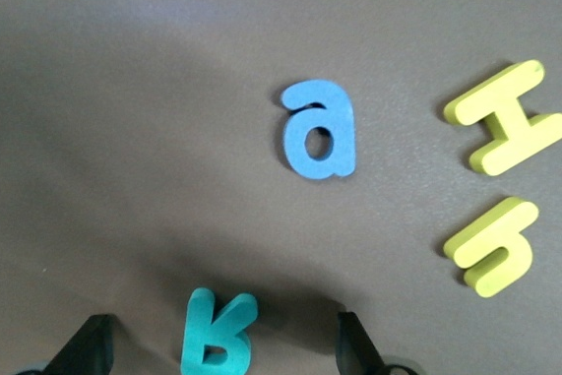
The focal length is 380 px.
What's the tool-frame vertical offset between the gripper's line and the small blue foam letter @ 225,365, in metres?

down 0.007

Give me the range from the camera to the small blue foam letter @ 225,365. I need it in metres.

0.141

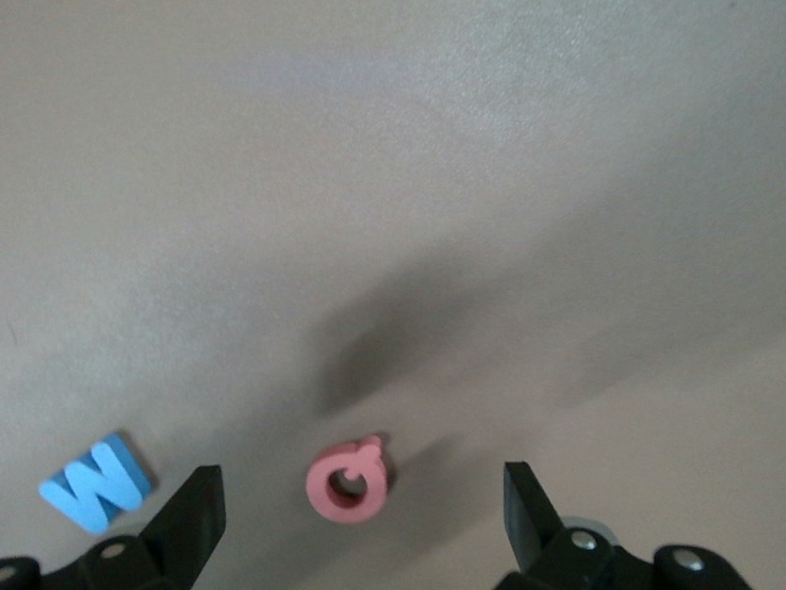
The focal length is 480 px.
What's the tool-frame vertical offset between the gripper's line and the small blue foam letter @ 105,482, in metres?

down 0.020

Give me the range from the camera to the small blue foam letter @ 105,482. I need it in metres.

0.194

